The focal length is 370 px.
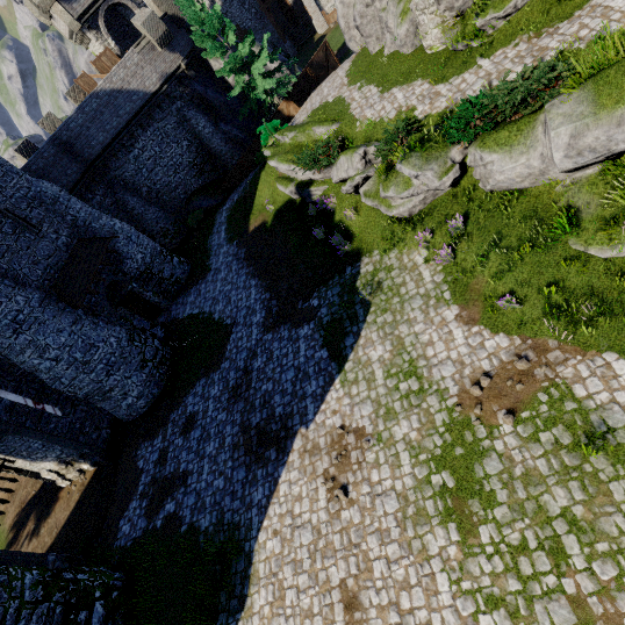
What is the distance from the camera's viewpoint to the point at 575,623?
6.59 metres

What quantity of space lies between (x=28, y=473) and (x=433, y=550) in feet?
72.5

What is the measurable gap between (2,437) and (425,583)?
19.7 metres

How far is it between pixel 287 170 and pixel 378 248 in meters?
8.45

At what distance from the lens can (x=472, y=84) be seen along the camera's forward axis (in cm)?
1320

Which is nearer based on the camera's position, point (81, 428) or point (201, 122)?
point (81, 428)

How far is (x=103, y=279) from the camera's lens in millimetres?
20725

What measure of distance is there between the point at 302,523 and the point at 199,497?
18.2 feet

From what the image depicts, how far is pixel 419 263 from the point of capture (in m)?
13.3

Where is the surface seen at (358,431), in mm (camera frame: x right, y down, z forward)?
(1429, 3627, 11338)

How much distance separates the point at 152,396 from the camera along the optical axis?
20.4m

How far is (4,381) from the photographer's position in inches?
731

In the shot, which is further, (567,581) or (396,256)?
(396,256)

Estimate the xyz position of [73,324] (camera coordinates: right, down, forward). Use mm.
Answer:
(-11351, 569, 18319)

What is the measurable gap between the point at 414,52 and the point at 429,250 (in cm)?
1128

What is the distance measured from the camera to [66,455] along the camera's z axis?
20360 millimetres

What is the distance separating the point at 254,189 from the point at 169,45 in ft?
40.7

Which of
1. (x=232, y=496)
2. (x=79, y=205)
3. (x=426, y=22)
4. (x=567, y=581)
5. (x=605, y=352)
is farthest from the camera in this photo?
(x=79, y=205)

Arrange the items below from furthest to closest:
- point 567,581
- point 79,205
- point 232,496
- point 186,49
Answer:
point 186,49, point 79,205, point 232,496, point 567,581

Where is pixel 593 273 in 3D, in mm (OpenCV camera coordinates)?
(7245, -1006, 9241)

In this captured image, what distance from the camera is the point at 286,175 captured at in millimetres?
22832

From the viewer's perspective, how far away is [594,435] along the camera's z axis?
775 cm

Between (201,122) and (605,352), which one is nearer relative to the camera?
(605,352)
